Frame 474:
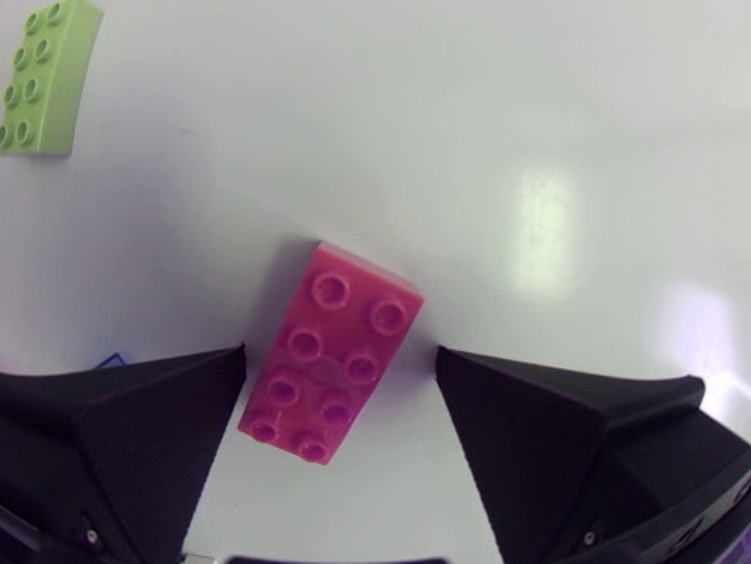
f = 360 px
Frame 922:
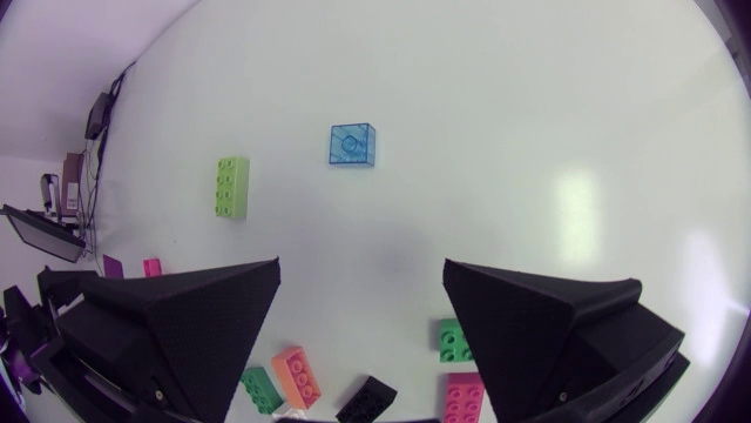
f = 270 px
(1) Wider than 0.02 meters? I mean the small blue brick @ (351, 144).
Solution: Yes.
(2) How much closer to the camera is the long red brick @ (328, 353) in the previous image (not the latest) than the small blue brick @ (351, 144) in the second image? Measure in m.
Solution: 0.101 meters.
